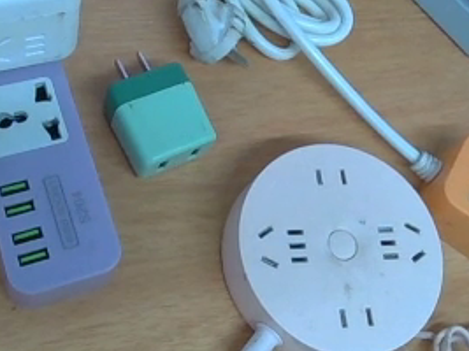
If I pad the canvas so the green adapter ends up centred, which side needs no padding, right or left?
Right.
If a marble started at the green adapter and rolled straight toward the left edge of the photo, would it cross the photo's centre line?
No.
